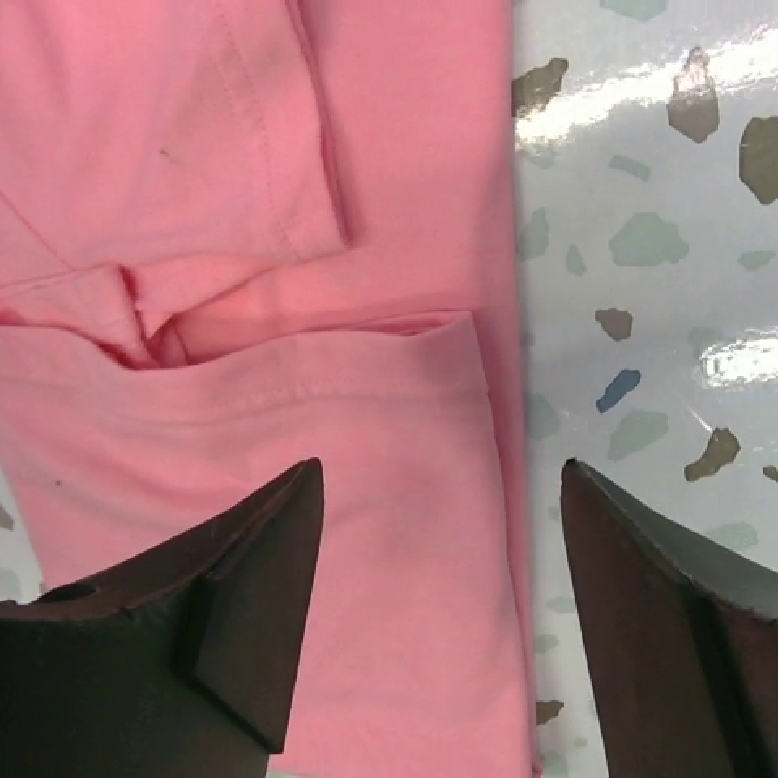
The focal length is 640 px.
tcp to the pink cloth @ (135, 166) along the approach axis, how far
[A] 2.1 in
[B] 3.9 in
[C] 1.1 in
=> [B]
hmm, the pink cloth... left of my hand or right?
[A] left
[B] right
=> [A]
